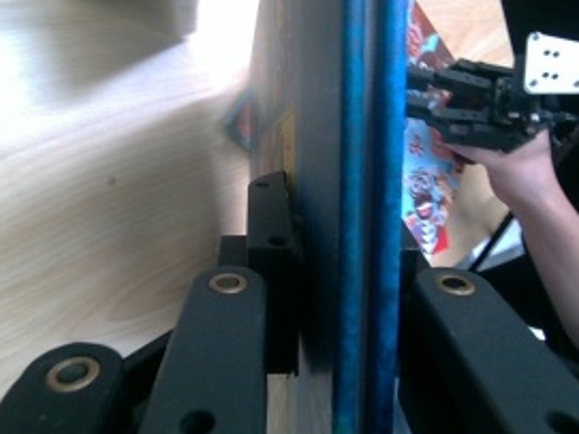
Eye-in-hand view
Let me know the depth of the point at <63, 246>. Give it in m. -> 0.286 m
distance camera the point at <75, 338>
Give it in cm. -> 28.9 cm
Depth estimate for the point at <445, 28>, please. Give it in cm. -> 56.0 cm
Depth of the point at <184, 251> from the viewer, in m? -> 0.337 m
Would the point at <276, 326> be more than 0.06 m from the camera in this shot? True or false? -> True
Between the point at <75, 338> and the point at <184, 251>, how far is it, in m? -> 0.093 m
